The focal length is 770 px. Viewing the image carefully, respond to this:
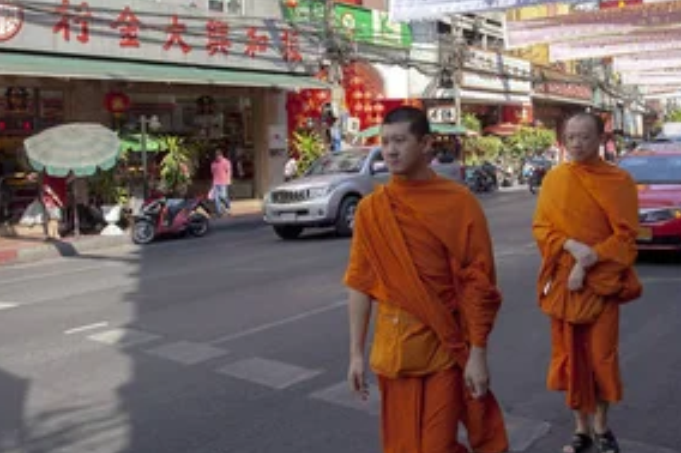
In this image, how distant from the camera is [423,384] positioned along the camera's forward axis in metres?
2.95

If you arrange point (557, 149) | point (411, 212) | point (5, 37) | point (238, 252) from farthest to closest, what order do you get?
point (557, 149), point (5, 37), point (238, 252), point (411, 212)

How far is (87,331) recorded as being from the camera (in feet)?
25.0

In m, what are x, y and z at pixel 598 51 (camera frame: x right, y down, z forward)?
(7.97, -5.41, 22.82)

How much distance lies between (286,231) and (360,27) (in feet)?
43.5

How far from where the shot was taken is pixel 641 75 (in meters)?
31.4

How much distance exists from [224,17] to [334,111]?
5.26 m

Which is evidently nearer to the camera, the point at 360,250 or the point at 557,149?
the point at 360,250

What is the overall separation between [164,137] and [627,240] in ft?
54.0

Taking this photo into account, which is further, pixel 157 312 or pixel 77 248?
pixel 77 248

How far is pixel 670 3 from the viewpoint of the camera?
1941 cm

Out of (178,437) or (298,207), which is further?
(298,207)

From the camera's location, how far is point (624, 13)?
20.0m

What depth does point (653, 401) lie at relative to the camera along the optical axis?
185 inches

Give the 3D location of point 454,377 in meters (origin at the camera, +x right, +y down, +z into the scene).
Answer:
(0.44, 0.57, 2.95)

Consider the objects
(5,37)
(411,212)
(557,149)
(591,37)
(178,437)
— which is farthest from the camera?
(557,149)

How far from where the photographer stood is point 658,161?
1033 cm

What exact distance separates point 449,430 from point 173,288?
7306 millimetres

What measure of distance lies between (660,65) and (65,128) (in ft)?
76.5

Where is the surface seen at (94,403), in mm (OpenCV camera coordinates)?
(-1618, 1172, 5419)

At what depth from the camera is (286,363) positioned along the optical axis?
6.10 metres

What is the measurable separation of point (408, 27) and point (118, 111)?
12608mm

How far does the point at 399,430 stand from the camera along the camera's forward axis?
2995 mm
